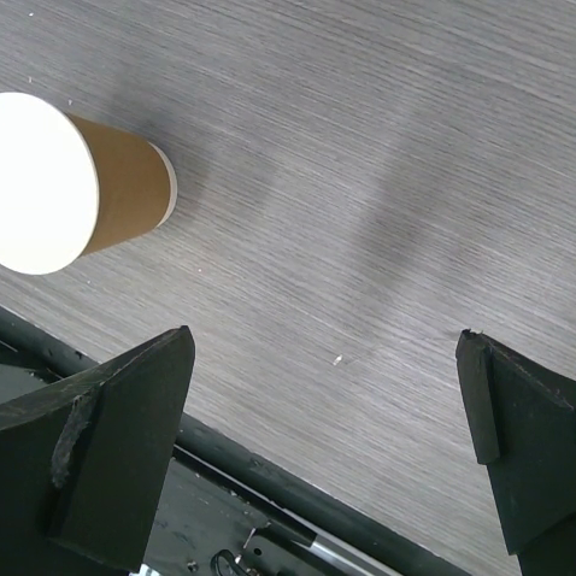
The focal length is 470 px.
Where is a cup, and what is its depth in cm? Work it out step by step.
Position in the image: (56, 187)
Opposite edges: (26, 272), (84, 119)
Span in the image = √((84 - 26)² + (272 - 119)²) = 164 px
True span ≈ 8.3 cm
Distance from the camera = focal length · true span / span in the image = 470 · 8.3 / 164 = 23.8 cm
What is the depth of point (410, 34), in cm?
25.7
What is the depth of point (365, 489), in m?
0.324
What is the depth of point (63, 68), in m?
0.314
